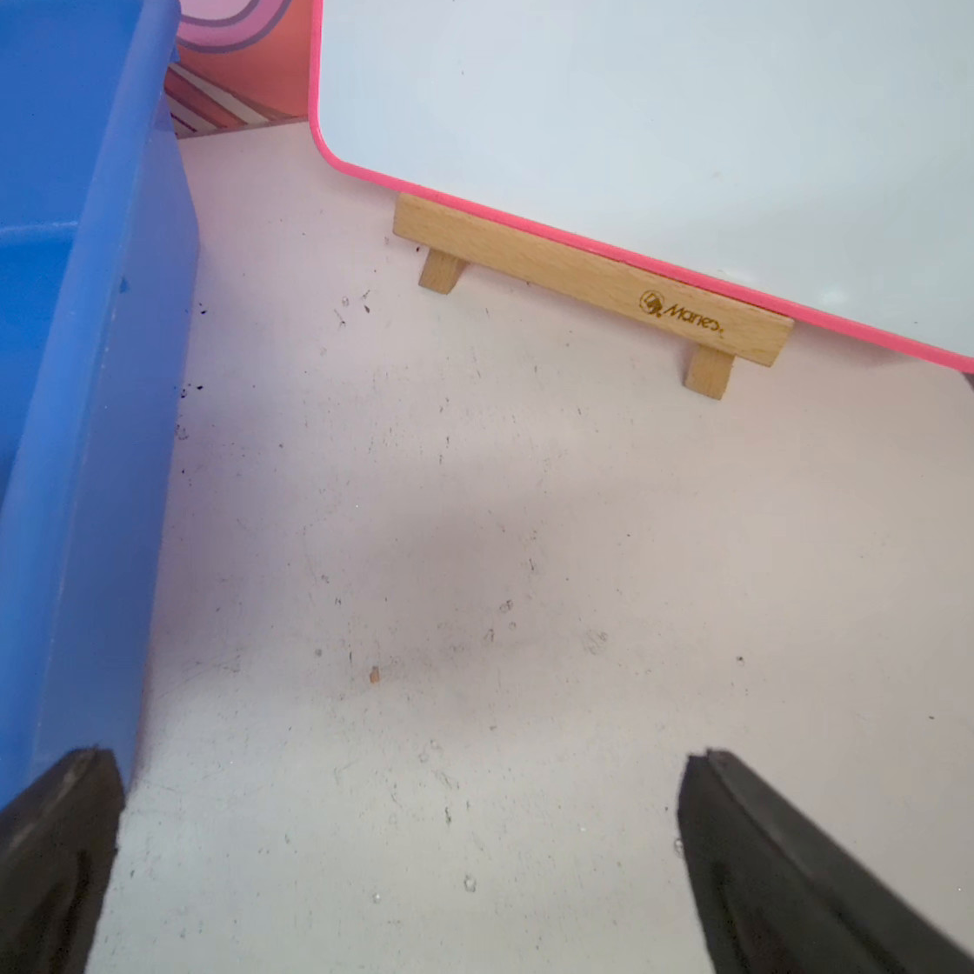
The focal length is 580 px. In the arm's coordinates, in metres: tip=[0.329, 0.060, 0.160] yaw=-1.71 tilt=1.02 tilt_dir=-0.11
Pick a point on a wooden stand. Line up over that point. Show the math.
Wooden stand: pixel (730, 329)
Spot straight below the gripper: (432, 820)
Error right in the picture ≈ 0.135 m
Error up in the picture ≈ 0.174 m
Picture right, in the arm's axes = (cos(yaw), sin(yaw)) = (cos(-1.71), sin(-1.71)) = (-0.139, -0.990)
Picture up, in the arm's axes = (-sin(yaw), cos(yaw)) = (0.990, -0.139)
Move = error right * picture right + error up * picture up = 0.135 * (-0.139, -0.990) + 0.174 * (0.990, -0.139) = (0.153, -0.158) m
Target = tip + move = (0.329, 0.060) + (0.153, -0.158) = (0.482, -0.098) m
Distance to move = sqrt(0.153^2 + (-0.158)^2) = 0.220 m
Lined up to begin with (within 0.02 m)? 0.220 >= 0.02, so no
